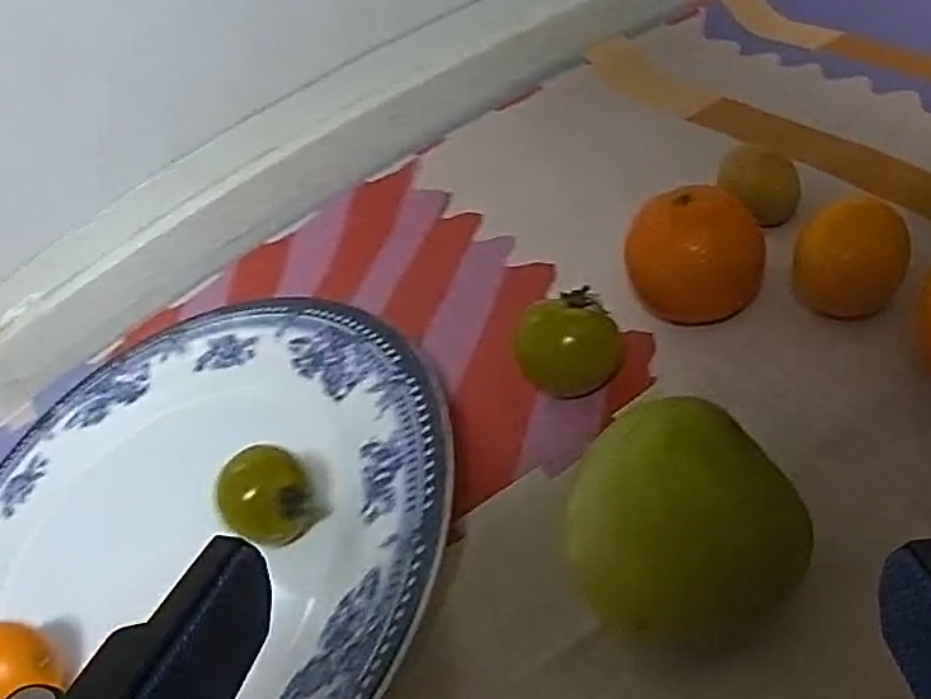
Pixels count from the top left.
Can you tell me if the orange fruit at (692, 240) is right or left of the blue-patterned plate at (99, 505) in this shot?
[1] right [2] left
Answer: [1] right
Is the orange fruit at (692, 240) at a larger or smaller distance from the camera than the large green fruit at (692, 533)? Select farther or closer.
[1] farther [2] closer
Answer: [1] farther
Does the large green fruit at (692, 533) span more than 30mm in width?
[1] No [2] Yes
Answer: [2] Yes
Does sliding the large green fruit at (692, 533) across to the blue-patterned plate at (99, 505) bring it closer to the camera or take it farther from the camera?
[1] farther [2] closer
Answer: [1] farther
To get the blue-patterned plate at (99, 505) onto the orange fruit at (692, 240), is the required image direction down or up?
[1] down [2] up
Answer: [2] up
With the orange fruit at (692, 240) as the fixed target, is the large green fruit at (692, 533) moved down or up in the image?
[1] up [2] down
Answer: [1] up
